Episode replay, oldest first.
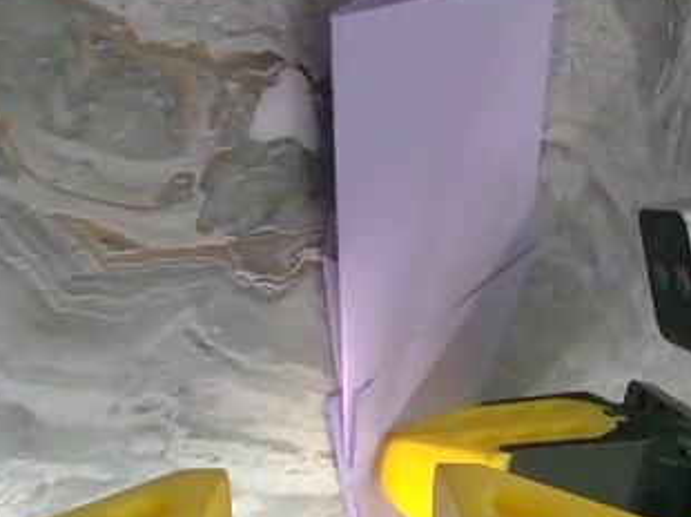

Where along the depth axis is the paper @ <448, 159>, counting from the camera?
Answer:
Looking through the camera, the paper @ <448, 159> is about 239 millimeters away.
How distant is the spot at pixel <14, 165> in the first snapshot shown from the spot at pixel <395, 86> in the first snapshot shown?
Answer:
The spot at pixel <14, 165> in the first snapshot shown lies at a distance from the spot at pixel <395, 86> in the first snapshot shown of about 94 millimeters.
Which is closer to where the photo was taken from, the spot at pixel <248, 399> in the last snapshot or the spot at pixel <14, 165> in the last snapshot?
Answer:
Comparing the spot at pixel <248, 399> in the last snapshot and the spot at pixel <14, 165> in the last snapshot, the smaller distance from the camera belongs to the spot at pixel <14, 165> in the last snapshot.
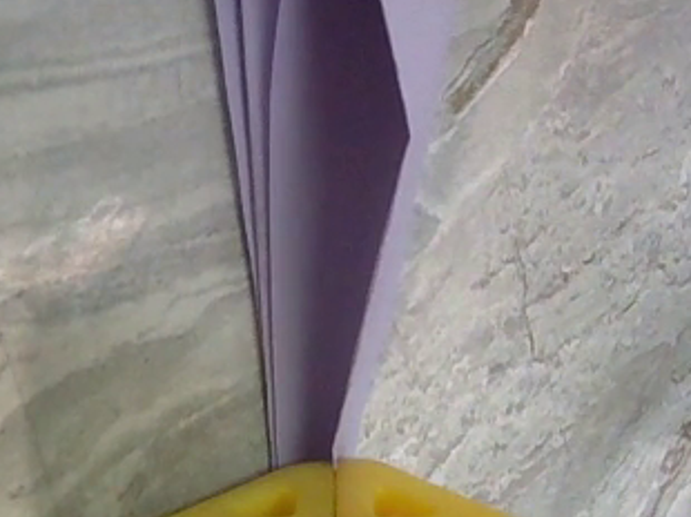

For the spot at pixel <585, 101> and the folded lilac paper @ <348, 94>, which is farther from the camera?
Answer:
Between the spot at pixel <585, 101> and the folded lilac paper @ <348, 94>, the object deeper in the scene is the spot at pixel <585, 101>.
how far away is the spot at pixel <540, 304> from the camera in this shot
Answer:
By my estimate, the spot at pixel <540, 304> is 129 millimeters from the camera.
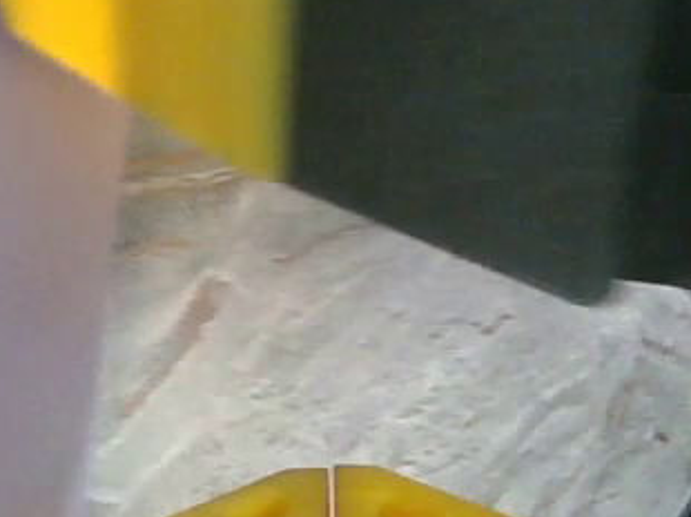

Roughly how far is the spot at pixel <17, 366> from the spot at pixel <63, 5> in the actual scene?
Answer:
The vector from the spot at pixel <17, 366> to the spot at pixel <63, 5> has a length of 48 millimeters.
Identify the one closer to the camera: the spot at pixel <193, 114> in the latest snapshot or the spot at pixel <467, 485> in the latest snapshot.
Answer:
Comparing the spot at pixel <193, 114> in the latest snapshot and the spot at pixel <467, 485> in the latest snapshot, the smaller distance from the camera belongs to the spot at pixel <193, 114> in the latest snapshot.
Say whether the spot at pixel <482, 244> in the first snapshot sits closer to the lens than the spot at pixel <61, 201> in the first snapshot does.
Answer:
no
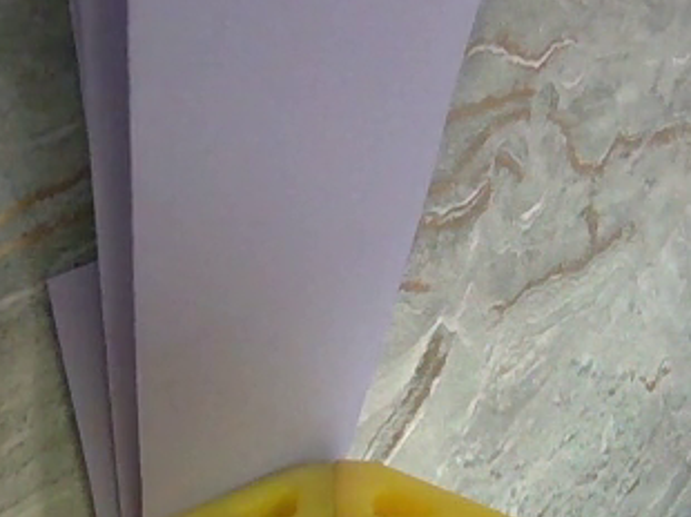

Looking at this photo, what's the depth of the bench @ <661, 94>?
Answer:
The distance from the camera to the bench @ <661, 94> is 160 millimeters.
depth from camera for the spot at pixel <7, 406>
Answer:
Looking through the camera, the spot at pixel <7, 406> is about 68 millimeters away.
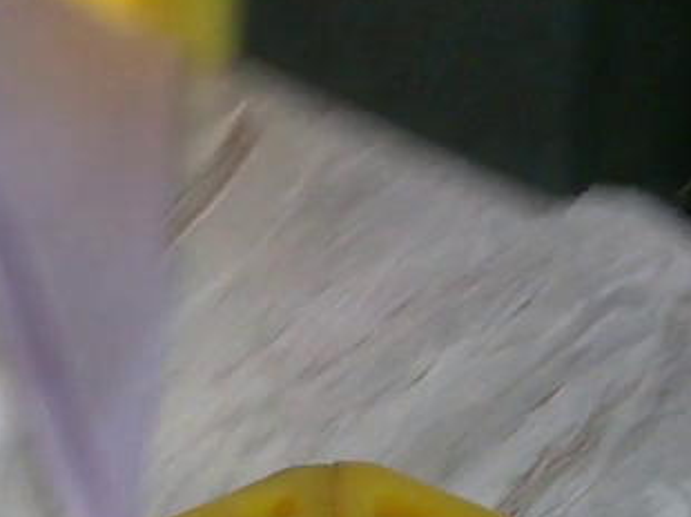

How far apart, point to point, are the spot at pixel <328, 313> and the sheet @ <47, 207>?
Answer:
The straight-line distance between the spot at pixel <328, 313> and the sheet @ <47, 207> is 56 millimeters.
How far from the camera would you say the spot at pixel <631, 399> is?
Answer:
Seen from the camera, the spot at pixel <631, 399> lies at a depth of 245 millimeters.
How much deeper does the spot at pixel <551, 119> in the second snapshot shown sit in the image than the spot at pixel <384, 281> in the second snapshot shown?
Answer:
The spot at pixel <551, 119> in the second snapshot shown sits deeper in the scene than the spot at pixel <384, 281> in the second snapshot shown, by 22 millimeters.
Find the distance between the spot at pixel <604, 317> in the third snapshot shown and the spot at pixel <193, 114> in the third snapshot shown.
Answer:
Between the spot at pixel <604, 317> in the third snapshot shown and the spot at pixel <193, 114> in the third snapshot shown, the distance is 190 millimeters.
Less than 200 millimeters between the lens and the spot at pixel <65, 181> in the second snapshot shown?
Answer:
yes
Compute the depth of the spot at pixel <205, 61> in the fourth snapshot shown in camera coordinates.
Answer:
Measured from the camera, the spot at pixel <205, 61> in the fourth snapshot shown is 73 millimeters away.
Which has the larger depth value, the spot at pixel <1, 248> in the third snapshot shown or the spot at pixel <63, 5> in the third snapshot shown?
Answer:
Of the spot at pixel <1, 248> in the third snapshot shown and the spot at pixel <63, 5> in the third snapshot shown, the one sitting further away is the spot at pixel <1, 248> in the third snapshot shown.
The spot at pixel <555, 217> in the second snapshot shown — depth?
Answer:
Along the camera's viewing axis, the spot at pixel <555, 217> in the second snapshot shown is 127 millimeters out.
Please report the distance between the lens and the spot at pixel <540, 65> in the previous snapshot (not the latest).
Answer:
The spot at pixel <540, 65> in the previous snapshot (not the latest) lies at roughly 123 millimeters from the camera.
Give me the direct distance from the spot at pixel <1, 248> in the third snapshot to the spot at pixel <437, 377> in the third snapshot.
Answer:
Going straight from the spot at pixel <1, 248> in the third snapshot to the spot at pixel <437, 377> in the third snapshot covers 105 millimeters.
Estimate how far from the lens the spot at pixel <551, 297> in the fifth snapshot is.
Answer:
The spot at pixel <551, 297> in the fifth snapshot is at a depth of 204 millimeters.
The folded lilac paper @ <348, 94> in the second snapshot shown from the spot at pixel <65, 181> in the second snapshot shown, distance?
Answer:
From the folded lilac paper @ <348, 94> in the second snapshot shown to the spot at pixel <65, 181> in the second snapshot shown it is 31 millimeters.
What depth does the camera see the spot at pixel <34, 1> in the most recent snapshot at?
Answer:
The depth of the spot at pixel <34, 1> in the most recent snapshot is 103 millimeters.
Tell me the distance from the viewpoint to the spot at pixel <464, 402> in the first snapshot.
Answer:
The distance between the lens and the spot at pixel <464, 402> in the first snapshot is 281 millimeters.
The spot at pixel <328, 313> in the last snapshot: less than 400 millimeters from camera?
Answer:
yes
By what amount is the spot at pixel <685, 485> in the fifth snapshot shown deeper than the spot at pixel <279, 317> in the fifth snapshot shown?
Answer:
Measured from the camera, the spot at pixel <685, 485> in the fifth snapshot shown sits behind the spot at pixel <279, 317> in the fifth snapshot shown by 141 millimeters.
